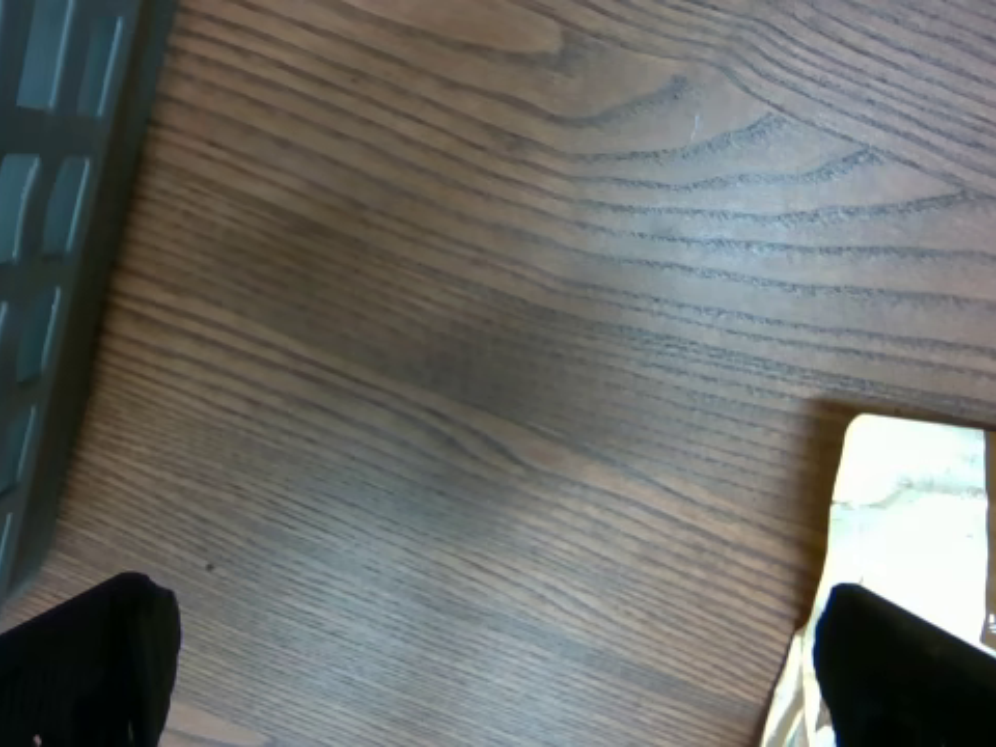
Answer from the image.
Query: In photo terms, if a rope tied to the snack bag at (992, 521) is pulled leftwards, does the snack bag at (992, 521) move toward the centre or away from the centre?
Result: Toward the centre
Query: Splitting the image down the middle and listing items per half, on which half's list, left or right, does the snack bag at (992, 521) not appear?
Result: Left
